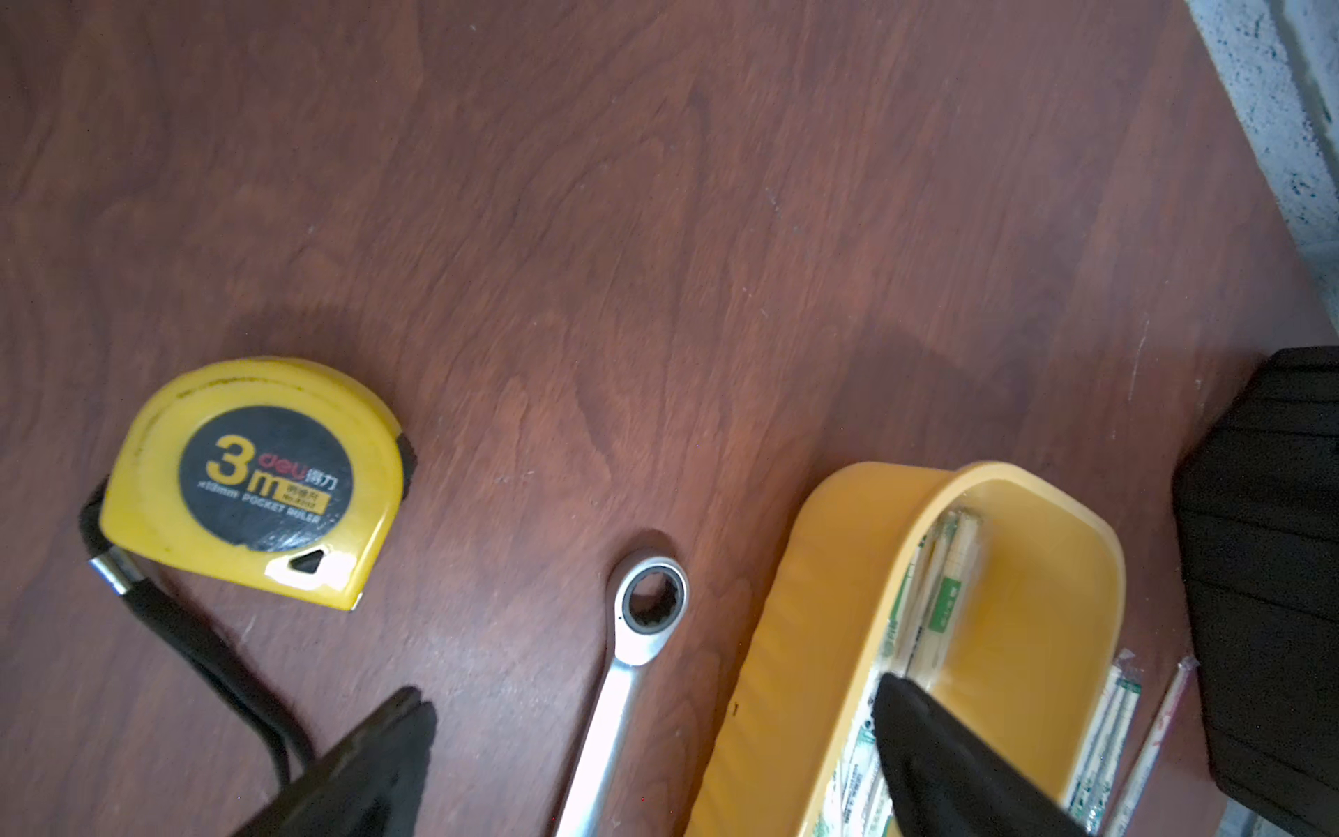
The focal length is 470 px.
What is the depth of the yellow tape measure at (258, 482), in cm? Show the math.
Actual size ≈ 5.4 cm
Opposite edges: (233, 582), (290, 358)
Size in the image = √((290 − 233)² + (582 − 358)²) = 231 px
Depth = focal length × actual size ÷ size in the image = 470 × 5.4 ÷ 231 = 11.0 cm
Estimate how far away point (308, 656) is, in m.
0.145
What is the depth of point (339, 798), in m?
0.066
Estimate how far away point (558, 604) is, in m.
0.176
